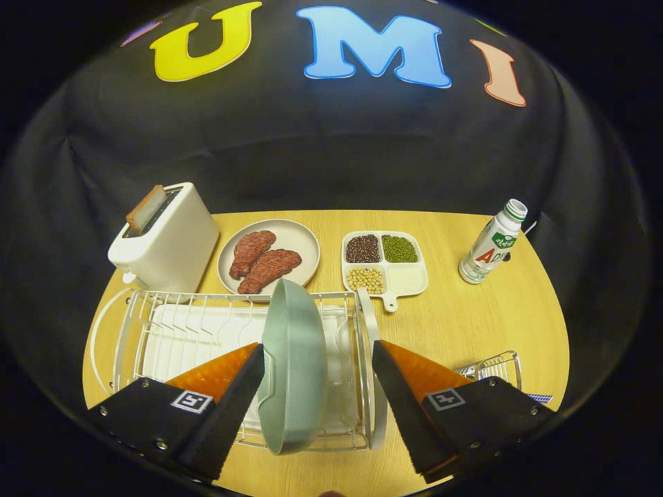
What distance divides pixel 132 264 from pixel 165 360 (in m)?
0.194

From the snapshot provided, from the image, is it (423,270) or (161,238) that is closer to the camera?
(161,238)

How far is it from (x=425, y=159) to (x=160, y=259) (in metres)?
0.624

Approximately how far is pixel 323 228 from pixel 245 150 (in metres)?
0.286

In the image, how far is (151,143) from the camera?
1.209 feet

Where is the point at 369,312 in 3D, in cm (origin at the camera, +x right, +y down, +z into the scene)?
(4.1, 7.8, 23.1)

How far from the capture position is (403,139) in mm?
468

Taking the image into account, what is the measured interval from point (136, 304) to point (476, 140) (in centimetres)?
87.8

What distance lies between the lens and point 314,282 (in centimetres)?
38.7

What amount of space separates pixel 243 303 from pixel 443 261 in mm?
388

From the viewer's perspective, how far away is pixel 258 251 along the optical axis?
41.2 centimetres

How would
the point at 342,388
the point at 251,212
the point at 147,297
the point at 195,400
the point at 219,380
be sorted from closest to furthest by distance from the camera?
the point at 195,400
the point at 219,380
the point at 342,388
the point at 147,297
the point at 251,212

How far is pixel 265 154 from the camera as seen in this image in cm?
47.9

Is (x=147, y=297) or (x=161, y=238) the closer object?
(x=161, y=238)

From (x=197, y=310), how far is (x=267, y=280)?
0.140 metres

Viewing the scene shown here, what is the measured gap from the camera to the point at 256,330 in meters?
0.307

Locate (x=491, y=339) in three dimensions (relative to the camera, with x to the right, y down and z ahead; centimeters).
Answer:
(28.4, 17.7, 29.2)

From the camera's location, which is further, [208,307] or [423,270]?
[423,270]

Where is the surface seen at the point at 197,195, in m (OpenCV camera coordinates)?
(-0.255, -0.121, 0.368)

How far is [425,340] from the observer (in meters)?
0.310

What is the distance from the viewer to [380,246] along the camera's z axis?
42.7cm

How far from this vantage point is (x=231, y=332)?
304 millimetres

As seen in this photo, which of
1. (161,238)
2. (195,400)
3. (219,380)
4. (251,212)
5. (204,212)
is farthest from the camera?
(251,212)
